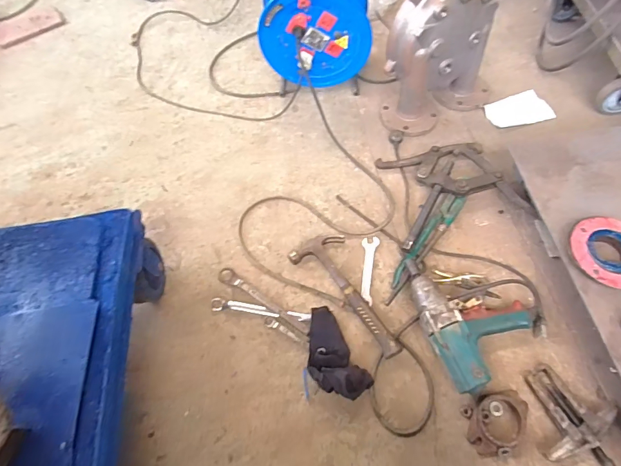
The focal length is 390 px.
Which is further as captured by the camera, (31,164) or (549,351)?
(31,164)

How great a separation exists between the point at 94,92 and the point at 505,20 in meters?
1.460

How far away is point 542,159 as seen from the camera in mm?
860

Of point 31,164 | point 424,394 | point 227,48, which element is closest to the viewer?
point 424,394

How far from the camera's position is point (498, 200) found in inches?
36.95

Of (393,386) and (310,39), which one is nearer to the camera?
(393,386)

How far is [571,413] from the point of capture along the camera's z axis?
26.91 inches

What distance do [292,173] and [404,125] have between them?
352mm

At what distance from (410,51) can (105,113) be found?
3.088 ft

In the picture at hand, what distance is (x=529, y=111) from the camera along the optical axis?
1067 mm

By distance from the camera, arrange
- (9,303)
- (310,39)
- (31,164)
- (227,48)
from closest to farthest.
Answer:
(9,303) → (310,39) → (31,164) → (227,48)

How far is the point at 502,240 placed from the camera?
2.930 feet

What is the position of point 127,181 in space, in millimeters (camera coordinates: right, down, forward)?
(-486, -143, 1087)

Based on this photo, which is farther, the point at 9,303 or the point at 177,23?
the point at 177,23

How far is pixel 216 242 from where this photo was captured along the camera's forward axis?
37.73 inches

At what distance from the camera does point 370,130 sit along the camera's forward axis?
110.1cm

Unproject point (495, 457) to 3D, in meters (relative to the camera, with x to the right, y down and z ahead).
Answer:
(0.332, 0.396, 0.683)

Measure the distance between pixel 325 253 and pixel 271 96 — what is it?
1.965ft

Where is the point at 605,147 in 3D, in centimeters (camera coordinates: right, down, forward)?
(71.7, -20.7, 86.2)

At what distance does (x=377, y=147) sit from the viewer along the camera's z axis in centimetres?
107.4

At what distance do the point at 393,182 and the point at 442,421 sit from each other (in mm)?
559

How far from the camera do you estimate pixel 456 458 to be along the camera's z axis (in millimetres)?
690

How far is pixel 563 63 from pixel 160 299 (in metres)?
1.296
